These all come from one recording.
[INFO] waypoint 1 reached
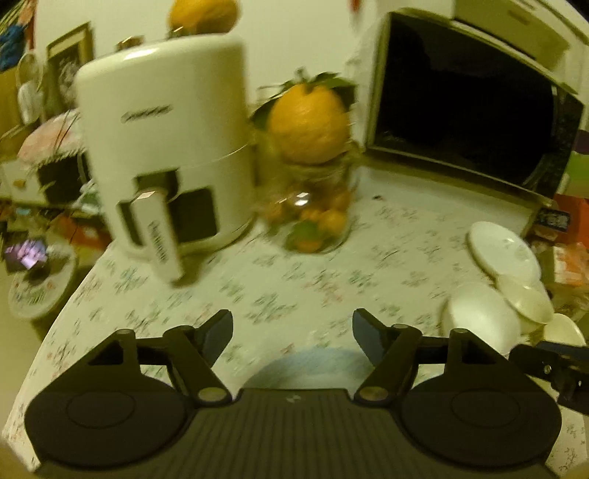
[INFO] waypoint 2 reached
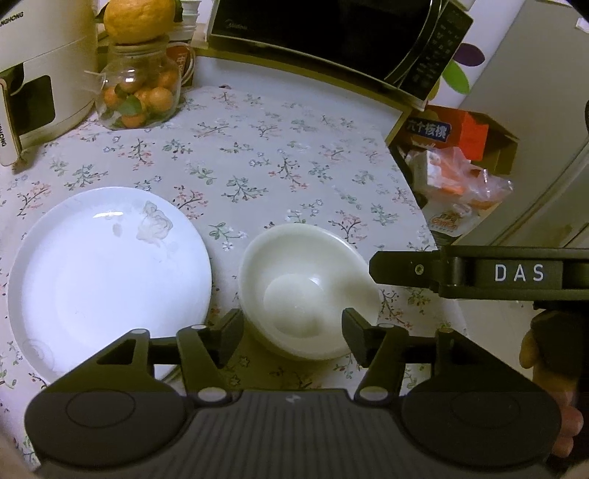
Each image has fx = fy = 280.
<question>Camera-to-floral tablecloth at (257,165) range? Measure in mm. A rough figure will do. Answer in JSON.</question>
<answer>{"answer_mm": 355}</answer>
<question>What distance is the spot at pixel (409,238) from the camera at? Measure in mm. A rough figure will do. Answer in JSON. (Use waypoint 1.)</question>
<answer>{"answer_mm": 438}</answer>
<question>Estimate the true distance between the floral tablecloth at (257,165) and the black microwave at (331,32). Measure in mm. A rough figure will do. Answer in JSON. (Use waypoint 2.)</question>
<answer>{"answer_mm": 284}</answer>
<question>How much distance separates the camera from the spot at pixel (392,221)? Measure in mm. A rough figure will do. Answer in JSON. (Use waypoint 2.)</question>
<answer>{"answer_mm": 385}</answer>
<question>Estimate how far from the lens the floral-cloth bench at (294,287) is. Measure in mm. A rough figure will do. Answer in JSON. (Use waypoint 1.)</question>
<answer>{"answer_mm": 346}</answer>
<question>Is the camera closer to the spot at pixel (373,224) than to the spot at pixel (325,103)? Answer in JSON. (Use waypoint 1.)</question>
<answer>{"answer": false}</answer>
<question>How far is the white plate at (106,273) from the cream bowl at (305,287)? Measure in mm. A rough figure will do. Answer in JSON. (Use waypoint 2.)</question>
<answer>{"answer_mm": 176}</answer>
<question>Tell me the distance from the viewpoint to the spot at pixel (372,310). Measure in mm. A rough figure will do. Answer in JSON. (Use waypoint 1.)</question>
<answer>{"answer_mm": 325}</answer>
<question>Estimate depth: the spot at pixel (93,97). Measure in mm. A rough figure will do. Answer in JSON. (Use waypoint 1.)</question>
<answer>{"answer_mm": 206}</answer>
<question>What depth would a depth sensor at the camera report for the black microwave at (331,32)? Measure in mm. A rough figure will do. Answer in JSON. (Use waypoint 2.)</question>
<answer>{"answer_mm": 357}</answer>
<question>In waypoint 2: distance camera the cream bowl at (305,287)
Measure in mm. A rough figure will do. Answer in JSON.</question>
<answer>{"answer_mm": 246}</answer>
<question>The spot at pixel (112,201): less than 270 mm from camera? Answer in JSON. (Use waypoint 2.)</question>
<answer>{"answer": true}</answer>
